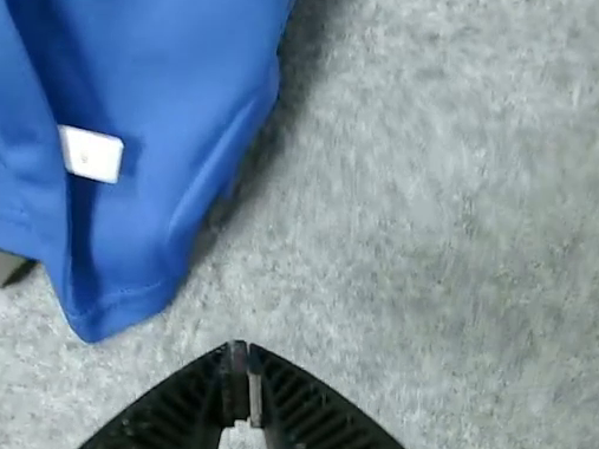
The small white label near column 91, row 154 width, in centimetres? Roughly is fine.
Around 2 centimetres.

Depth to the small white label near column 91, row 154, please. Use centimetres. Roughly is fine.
Around 16 centimetres.

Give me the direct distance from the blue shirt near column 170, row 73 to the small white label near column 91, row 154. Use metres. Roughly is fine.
Around 0.03 metres.

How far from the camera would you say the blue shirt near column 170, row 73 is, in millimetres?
Around 159 millimetres.

